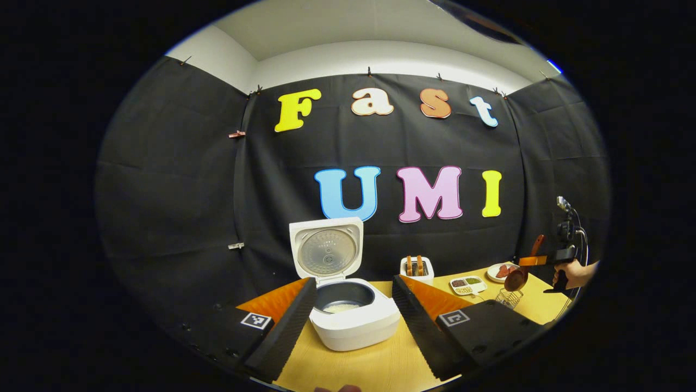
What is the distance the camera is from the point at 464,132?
765 mm

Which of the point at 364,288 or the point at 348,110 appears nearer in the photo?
the point at 364,288

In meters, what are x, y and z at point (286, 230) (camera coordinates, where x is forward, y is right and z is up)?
(0.914, -0.343, -0.199)

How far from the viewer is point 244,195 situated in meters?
0.90

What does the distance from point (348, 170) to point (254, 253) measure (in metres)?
0.78

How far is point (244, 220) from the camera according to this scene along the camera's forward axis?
89.0cm

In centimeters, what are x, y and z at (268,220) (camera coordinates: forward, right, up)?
(92.3, -45.8, -13.8)

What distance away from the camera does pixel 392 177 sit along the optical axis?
847 mm

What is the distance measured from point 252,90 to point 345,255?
1438 millimetres

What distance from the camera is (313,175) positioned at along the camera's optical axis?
0.90 meters

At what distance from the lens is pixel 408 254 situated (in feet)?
2.72

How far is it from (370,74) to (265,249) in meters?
1.40

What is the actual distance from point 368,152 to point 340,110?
33.2 centimetres

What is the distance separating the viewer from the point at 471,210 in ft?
2.55

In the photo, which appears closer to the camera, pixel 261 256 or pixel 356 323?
pixel 356 323

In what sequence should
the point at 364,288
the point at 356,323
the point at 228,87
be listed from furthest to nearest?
the point at 228,87, the point at 364,288, the point at 356,323

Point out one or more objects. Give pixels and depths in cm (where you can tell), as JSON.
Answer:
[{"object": "wire chopstick holder", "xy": [510, 298]}, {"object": "brown wooden spoon", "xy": [516, 278]}, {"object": "white rice cooker", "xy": [353, 321], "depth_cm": 29.8}]

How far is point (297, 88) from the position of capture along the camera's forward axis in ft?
2.94
